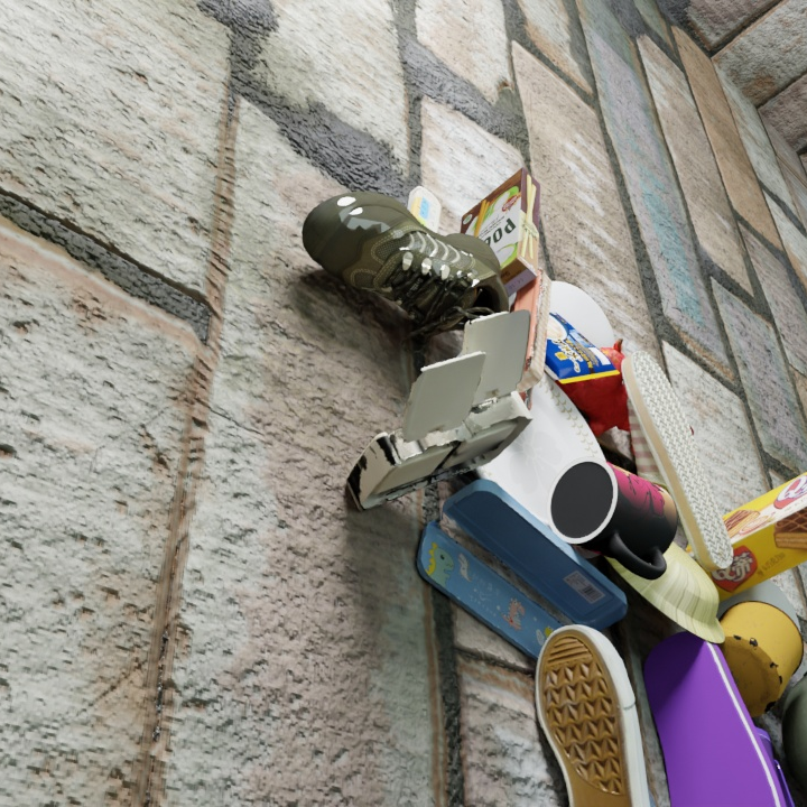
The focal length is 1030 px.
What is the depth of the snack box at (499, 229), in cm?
116.5
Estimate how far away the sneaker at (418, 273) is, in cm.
96.9
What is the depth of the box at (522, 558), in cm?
90.8
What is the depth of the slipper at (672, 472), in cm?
116.5
